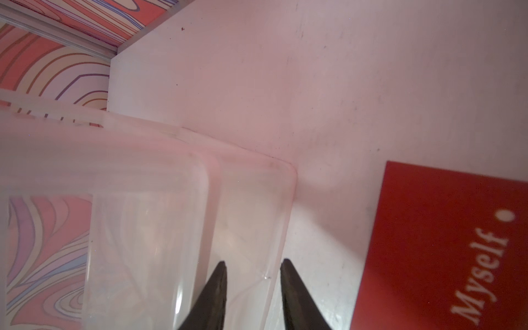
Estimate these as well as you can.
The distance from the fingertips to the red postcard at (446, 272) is 8 cm.
